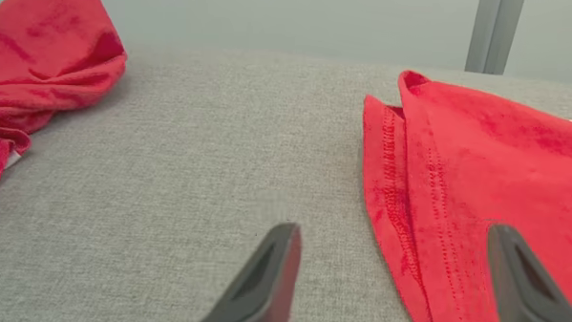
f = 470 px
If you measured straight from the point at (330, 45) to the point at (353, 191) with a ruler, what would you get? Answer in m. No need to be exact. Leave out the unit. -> 0.54
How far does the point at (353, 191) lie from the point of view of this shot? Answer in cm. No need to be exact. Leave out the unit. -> 26
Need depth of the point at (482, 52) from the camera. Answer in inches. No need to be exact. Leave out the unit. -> 28
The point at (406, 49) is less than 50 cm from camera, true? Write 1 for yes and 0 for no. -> 0
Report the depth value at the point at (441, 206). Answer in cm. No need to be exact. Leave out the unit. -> 22
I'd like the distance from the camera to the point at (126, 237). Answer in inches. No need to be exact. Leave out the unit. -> 9
